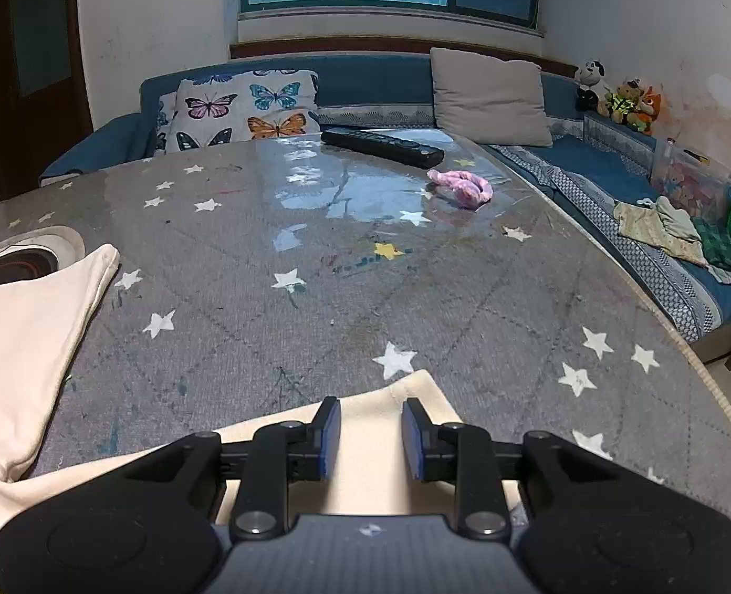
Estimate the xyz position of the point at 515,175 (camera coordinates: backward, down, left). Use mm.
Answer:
(-421, -144, -176)

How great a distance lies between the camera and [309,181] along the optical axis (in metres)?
0.387

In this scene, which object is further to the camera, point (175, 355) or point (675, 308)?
point (675, 308)

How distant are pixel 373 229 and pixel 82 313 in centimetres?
22.6

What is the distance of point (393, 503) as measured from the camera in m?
0.127

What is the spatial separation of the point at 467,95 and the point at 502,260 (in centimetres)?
163.2

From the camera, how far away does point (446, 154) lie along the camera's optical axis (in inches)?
18.37

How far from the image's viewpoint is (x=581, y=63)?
183.9 cm

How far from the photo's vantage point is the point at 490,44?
6.931 ft

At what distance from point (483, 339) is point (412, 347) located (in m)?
0.042

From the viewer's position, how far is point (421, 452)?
9.3 centimetres

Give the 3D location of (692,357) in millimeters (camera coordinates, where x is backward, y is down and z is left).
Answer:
(-198, 39, -227)

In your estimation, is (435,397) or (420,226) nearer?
(435,397)

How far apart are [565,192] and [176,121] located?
1506mm

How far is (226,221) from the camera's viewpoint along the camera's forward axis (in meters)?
0.319

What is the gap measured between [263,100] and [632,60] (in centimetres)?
189.6

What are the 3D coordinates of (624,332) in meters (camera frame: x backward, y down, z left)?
(-0.218, 0.022, -0.172)

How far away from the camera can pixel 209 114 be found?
50.82 inches

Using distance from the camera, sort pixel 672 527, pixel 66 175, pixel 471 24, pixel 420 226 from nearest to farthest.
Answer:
pixel 672 527 → pixel 420 226 → pixel 66 175 → pixel 471 24

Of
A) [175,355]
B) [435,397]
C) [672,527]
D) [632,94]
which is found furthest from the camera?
[632,94]

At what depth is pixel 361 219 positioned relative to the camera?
32.1 centimetres

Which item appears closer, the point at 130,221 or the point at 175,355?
the point at 175,355

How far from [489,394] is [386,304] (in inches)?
3.31
